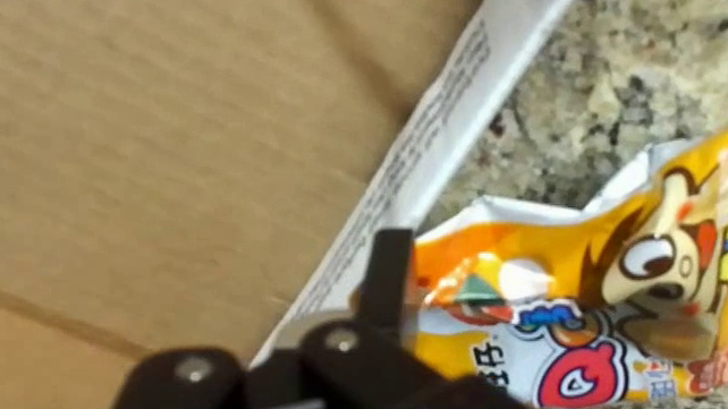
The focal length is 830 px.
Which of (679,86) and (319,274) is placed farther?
(319,274)

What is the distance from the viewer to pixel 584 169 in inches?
7.80

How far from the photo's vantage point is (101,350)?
247 millimetres

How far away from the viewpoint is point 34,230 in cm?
22.7

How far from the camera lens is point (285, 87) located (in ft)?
0.65

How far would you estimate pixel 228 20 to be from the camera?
0.623ft

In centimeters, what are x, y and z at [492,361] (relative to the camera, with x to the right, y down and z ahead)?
(3.1, 3.8, 19.8)

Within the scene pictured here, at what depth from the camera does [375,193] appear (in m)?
0.20

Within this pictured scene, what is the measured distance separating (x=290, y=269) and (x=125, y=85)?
61 millimetres

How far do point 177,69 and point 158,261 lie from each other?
0.06m

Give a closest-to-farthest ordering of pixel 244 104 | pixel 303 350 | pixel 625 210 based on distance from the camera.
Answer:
pixel 303 350 → pixel 625 210 → pixel 244 104

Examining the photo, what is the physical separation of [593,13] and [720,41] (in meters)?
0.03

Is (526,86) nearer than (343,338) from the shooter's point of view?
No

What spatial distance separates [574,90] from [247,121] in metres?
0.08

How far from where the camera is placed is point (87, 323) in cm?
24.2

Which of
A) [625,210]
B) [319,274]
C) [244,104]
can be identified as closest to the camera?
[625,210]

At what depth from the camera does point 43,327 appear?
24.4 cm

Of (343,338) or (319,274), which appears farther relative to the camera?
(319,274)

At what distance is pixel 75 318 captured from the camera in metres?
0.24

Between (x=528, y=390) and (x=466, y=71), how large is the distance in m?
0.08

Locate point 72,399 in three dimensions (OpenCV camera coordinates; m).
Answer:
(-0.083, 0.056, 0.258)

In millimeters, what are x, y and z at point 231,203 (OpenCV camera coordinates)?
(-32, 0, 216)

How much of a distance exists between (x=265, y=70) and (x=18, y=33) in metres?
0.05
